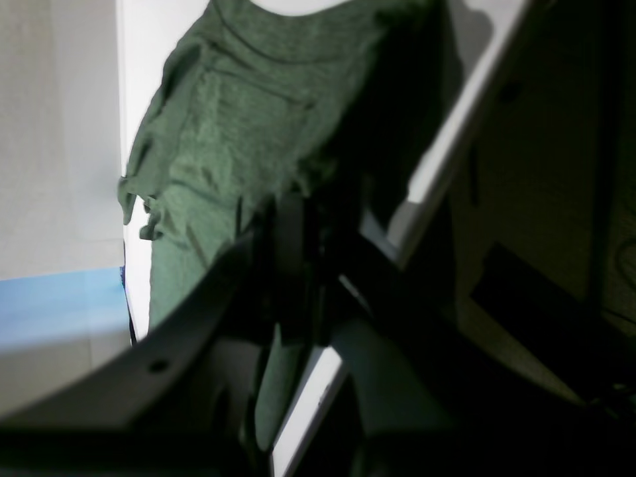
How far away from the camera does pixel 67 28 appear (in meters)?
0.626

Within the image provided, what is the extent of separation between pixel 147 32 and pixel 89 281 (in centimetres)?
87.0

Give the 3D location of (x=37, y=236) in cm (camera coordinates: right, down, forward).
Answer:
(-61.3, -0.5, 79.7)

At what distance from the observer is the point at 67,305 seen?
1.000m

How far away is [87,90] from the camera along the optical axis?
2.261 ft

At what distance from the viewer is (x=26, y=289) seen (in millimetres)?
1008

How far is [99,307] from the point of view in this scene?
1015mm

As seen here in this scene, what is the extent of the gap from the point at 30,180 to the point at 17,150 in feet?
0.208

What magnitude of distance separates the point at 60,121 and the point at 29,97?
0.058 meters

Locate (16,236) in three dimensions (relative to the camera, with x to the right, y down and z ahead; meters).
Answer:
(-0.643, -0.003, 0.776)

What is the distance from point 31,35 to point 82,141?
0.192 m

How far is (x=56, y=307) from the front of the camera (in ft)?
3.250

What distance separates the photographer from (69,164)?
2.446 ft

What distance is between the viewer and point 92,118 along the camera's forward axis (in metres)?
0.718

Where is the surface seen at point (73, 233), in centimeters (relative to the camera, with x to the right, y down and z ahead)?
(-55.6, -1.1, 83.2)

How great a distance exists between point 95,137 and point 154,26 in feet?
1.436

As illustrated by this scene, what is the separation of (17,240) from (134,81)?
50.0 centimetres

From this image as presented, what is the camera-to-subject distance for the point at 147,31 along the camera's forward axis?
0.436 m
